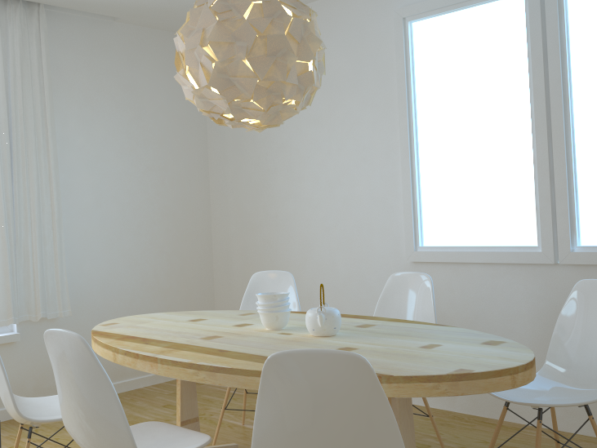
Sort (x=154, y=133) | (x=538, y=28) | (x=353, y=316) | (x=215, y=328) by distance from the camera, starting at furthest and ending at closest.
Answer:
(x=154, y=133), (x=538, y=28), (x=353, y=316), (x=215, y=328)

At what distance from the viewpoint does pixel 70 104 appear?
4.91 meters

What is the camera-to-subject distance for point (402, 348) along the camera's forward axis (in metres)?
2.64

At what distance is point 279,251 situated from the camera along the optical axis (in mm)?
5342

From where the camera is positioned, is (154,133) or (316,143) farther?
(154,133)

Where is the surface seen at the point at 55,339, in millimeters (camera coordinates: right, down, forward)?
(-772, 369, 2270)

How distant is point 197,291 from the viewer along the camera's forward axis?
5.72 metres

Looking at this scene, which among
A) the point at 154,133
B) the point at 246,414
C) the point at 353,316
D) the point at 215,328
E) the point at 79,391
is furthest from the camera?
the point at 154,133

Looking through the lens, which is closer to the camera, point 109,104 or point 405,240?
point 405,240

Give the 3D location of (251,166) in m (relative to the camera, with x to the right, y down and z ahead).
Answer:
(-0.36, -0.44, 5.50)

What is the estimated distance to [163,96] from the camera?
5.52 metres

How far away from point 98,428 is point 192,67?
1410 millimetres

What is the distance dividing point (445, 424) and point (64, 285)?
101 inches

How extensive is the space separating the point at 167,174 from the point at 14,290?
1549 millimetres

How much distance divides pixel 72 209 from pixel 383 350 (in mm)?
3000

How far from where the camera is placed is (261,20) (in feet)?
8.98

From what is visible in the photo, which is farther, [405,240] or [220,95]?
[405,240]

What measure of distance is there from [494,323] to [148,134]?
283 cm

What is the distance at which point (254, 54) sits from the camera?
273 cm

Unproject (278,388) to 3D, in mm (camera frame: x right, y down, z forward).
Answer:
(-52, 407, 1809)

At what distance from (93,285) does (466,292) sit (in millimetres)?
2523

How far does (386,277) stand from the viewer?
4.71m

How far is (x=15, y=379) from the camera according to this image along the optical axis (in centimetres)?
459
